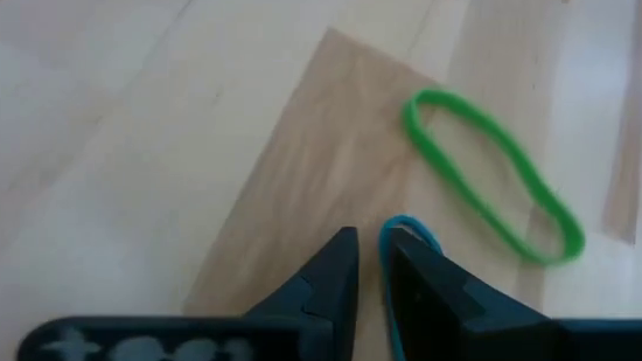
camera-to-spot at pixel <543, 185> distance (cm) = 11.4
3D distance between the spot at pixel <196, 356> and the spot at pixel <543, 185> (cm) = 11.3
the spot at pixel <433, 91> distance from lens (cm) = 11.7
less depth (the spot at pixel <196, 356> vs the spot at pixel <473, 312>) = spot at pixel <196, 356>
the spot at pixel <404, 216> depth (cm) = 10.5
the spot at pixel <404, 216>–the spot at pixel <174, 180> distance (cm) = 6.1
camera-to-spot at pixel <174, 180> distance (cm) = 9.6
